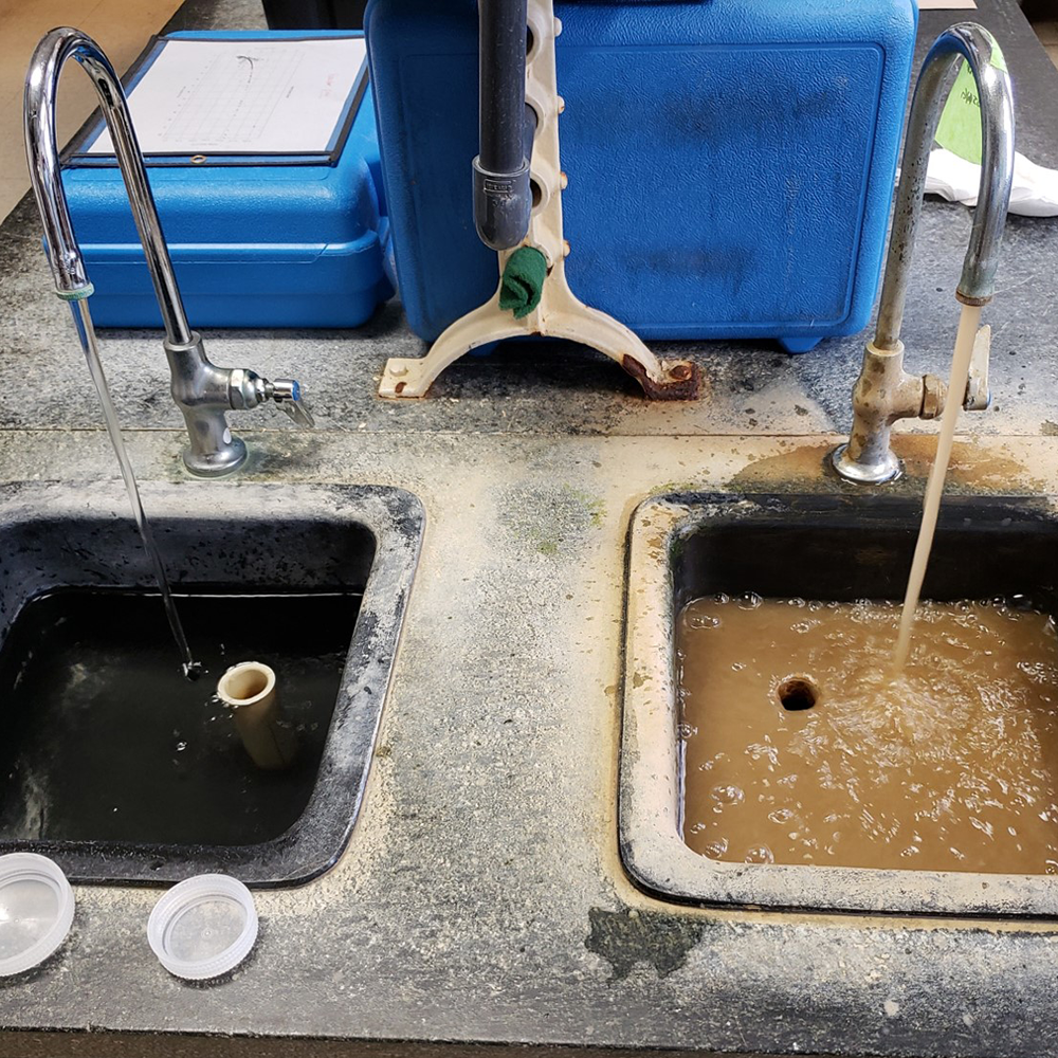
Measured along its longest side, the printed paper form is about 26 cm.
To grasp the plastic bottle cap @ (x=203, y=927), the gripper must open about 7 cm.
The z-distance from the camera to the white pvc pipe @ (x=258, y=714) is 129 cm.
A gripper closing on the white pvc pipe @ (x=258, y=714) needs an opening of about 4 cm.
The segment joining the white pvc pipe @ (x=258, y=714) and the printed paper form @ (x=242, y=96) has a length of 61 cm.
The photo places the plastic bottle cap @ (x=203, y=927) at a depth of 106 cm.
